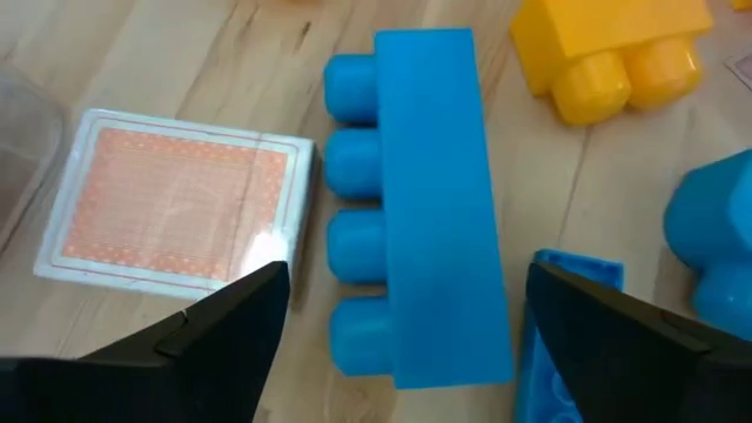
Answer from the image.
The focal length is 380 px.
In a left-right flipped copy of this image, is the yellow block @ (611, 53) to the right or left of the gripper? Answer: left
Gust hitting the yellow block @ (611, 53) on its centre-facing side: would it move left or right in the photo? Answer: right
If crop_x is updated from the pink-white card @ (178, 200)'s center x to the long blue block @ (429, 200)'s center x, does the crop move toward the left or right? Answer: right
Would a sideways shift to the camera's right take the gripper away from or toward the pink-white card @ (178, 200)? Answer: away from
